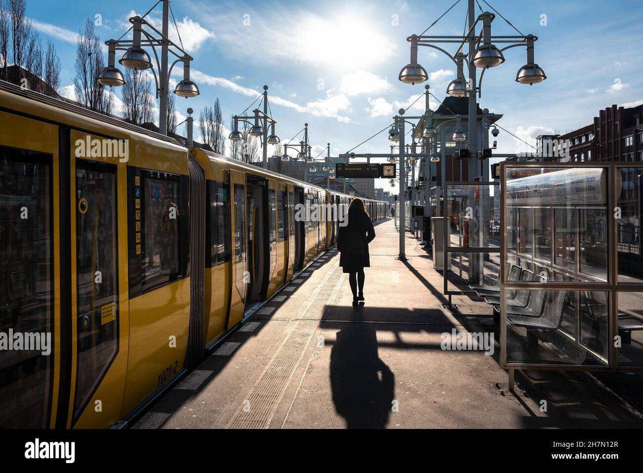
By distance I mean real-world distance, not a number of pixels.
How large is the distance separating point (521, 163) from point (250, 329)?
4.45m

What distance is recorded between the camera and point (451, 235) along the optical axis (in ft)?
33.0

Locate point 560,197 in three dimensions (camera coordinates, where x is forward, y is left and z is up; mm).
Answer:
(5520, -2713, 446)

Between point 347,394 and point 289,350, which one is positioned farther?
point 289,350

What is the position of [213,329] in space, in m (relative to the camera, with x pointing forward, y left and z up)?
(6.21, 1.38, -1.18)

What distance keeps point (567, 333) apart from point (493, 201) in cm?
558

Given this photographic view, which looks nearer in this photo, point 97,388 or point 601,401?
point 97,388

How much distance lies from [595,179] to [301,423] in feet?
12.6

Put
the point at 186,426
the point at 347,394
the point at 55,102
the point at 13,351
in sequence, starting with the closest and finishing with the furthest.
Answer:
1. the point at 13,351
2. the point at 55,102
3. the point at 186,426
4. the point at 347,394

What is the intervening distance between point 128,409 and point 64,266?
1.59 metres

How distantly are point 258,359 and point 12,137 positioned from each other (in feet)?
12.7

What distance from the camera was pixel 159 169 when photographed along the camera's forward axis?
4426 mm

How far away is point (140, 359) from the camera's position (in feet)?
13.5

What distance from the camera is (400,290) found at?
35.6ft

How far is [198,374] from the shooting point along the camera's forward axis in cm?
524

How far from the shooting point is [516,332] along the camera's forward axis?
17.2 feet

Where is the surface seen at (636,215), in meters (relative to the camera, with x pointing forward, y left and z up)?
(4.95, -3.21, 0.21)

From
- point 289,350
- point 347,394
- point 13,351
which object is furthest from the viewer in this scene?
point 289,350

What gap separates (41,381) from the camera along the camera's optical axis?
9.43 ft

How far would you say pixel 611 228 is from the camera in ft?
16.4

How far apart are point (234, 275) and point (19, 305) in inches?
162

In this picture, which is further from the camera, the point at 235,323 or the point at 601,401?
the point at 235,323

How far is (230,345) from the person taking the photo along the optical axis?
6402mm
